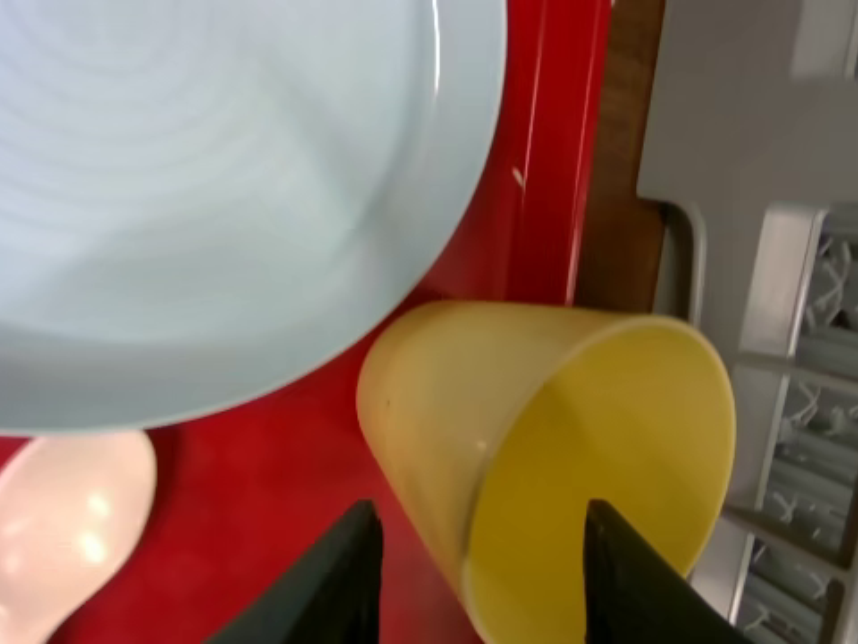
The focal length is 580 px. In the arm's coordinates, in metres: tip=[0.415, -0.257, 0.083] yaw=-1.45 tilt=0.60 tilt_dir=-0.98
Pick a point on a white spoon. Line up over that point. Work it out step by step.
White spoon: at (67, 503)
Going straight down, the gripper lands at: (454, 504)
Error right in the image: about -0.063 m
Error up in the image: about -0.015 m
Image right, in the arm's axes = (cos(yaw), sin(yaw)) = (cos(-1.45), sin(-1.45)) = (0.121, -0.993)
Image up, in the arm's axes = (-sin(yaw), cos(yaw)) = (0.993, 0.121)
Move = error right * image right + error up * image up = -0.063 * (0.121, -0.993) + (-0.015) * (0.993, 0.121) = (-0.023, 0.061) m
New position = tip + move = (0.415, -0.257) + (-0.023, 0.061) = (0.392, -0.196) m
Distance to move = sqrt((-0.023)^2 + 0.061^2) = 0.065 m
Lined up before the move (within 0.02 m)? 0.065 >= 0.02, so no
